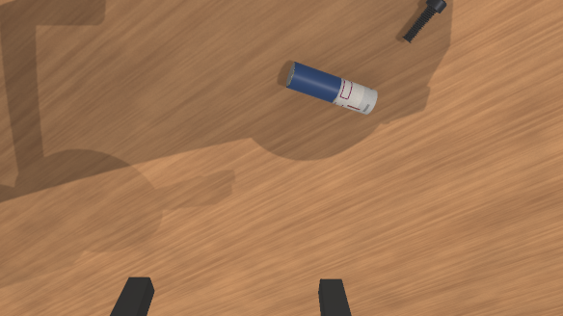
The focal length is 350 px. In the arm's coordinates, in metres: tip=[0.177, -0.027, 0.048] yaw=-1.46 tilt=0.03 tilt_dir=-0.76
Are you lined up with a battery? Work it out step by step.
Battery: at (331, 89)
Going straight down, the gripper lands at: (246, 150)
Error right in the picture ~ 0.049 m
Error up in the picture ~ 0.045 m
Picture right, in the arm's axes = (cos(yaw), sin(yaw)) = (cos(-1.46), sin(-1.46)) = (0.111, -0.994)
Picture up, in the arm's axes = (-sin(yaw), cos(yaw)) = (0.994, 0.111)
Move = error right * picture right + error up * picture up = 0.049 * (0.111, -0.994) + 0.045 * (0.994, 0.111) = (0.050, -0.044) m
New position = tip + move = (0.177, -0.027) + (0.050, -0.044) = (0.227, -0.071) m
Distance to move = sqrt(0.050**2 + (-0.044)**2) = 0.067 m
Lined up (within 0.02 m)? 0.067 >= 0.02, so no
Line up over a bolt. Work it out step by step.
Bolt: at (428, 13)
Going straight down, the gripper lands at: (246, 150)
Error right in the picture ~ 0.094 m
Error up in the picture ~ 0.080 m
Picture right, in the arm's axes = (cos(yaw), sin(yaw)) = (cos(-1.46), sin(-1.46)) = (0.111, -0.994)
Picture up, in the arm's axes = (-sin(yaw), cos(yaw)) = (0.994, 0.111)
Move = error right * picture right + error up * picture up = 0.094 * (0.111, -0.994) + 0.080 * (0.994, 0.111) = (0.090, -0.085) m
New position = tip + move = (0.177, -0.027) + (0.090, -0.085) = (0.267, -0.112) m
Distance to move = sqrt(0.090**2 + (-0.085)**2) = 0.124 m
Lined up before moving (within 0.02 m)? 0.124 >= 0.02, so no
